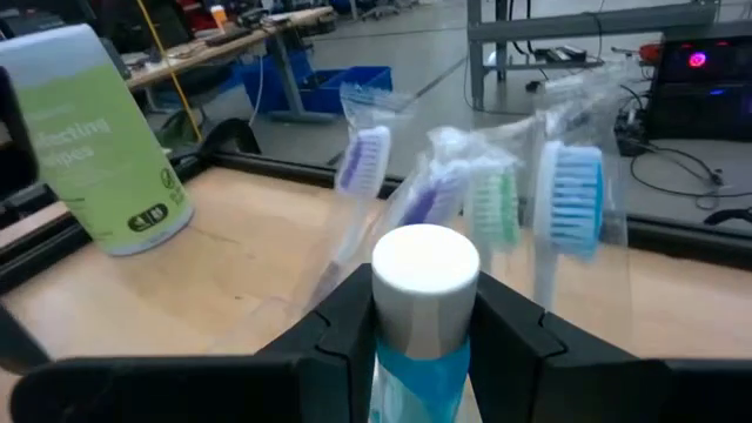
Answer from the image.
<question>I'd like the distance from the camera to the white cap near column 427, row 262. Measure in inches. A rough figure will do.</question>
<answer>~3 in</answer>
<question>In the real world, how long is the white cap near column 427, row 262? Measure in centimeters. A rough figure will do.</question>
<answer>~3 cm</answer>
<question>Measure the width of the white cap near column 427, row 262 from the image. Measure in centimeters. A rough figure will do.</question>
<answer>~2 cm</answer>
